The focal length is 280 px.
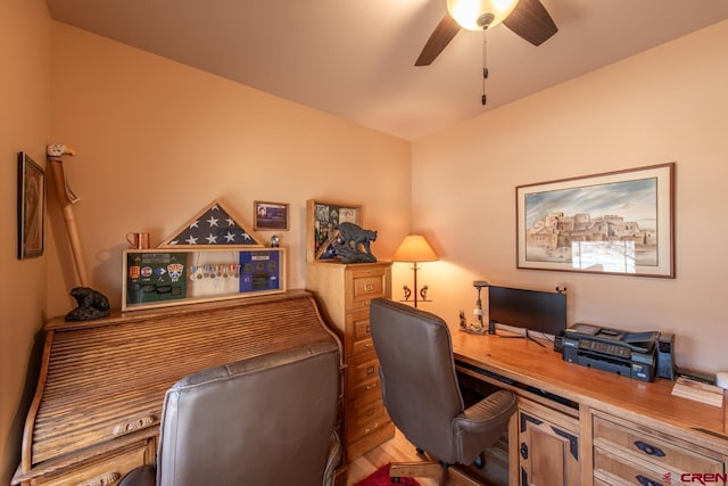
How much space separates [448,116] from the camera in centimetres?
269

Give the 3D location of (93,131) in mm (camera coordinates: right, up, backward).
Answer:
(-1521, 627, -1586)

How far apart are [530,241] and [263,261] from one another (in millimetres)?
2117

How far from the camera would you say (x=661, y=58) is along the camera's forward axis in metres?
1.73

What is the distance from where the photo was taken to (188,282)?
1.79 metres

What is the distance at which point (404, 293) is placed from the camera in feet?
10.3

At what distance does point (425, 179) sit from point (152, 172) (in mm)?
2463

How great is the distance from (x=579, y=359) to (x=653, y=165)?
128 centimetres

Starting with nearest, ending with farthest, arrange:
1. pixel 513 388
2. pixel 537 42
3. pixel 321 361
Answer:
pixel 321 361 < pixel 537 42 < pixel 513 388

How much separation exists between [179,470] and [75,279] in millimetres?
1319

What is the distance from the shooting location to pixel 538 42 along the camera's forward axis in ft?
4.55

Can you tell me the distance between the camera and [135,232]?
1681 mm

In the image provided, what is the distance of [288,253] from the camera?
7.59 feet

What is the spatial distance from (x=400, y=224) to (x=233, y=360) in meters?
2.20

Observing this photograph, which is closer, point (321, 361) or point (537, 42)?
point (321, 361)

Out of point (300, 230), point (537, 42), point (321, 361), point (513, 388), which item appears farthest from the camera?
point (300, 230)

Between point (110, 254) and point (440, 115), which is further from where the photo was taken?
point (440, 115)

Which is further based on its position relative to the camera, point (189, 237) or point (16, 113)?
point (189, 237)

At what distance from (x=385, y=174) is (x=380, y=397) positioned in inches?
83.9

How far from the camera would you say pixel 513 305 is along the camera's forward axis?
7.18 feet

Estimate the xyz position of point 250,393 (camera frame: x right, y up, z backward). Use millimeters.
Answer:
(-355, -471, -884)

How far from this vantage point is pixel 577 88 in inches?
81.0

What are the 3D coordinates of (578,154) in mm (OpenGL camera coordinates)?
(1573, 651, -2066)
